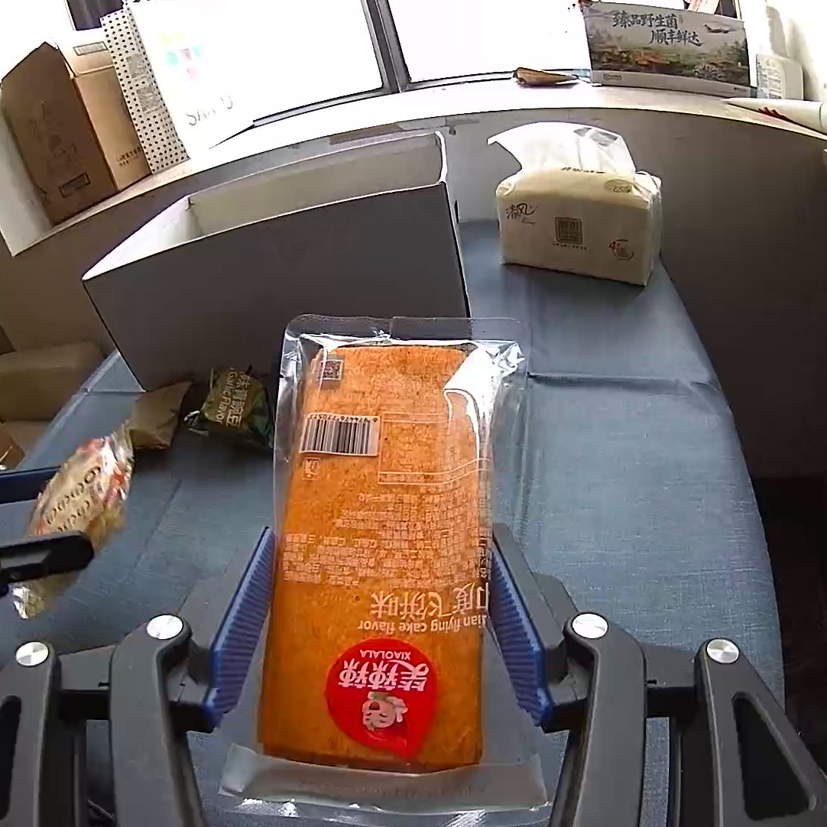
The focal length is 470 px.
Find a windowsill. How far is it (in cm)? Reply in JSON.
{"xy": [374, 123], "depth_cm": 48.7}
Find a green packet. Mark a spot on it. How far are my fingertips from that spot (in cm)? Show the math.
Where the fingertips would meet: pixel (376, 545), depth ≈ 12.9 cm
Green packet: pixel (235, 409), depth ≈ 29.0 cm
Ahead = object depth - fingertip depth = 29.0 - 12.9 = 16.1 cm
Right of the fingertips ≈ -8.8 cm
Down from the fingertips ≈ -4.1 cm
Straight-line distance = √(ahead² + right² + down²) = √(16.1² + (-8.8)² + (-4.1)²) = 18.8 cm
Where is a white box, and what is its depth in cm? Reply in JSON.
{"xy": [349, 230], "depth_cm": 27.5}
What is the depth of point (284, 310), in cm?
32.1
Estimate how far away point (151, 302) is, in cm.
32.4
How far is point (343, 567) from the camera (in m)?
0.111
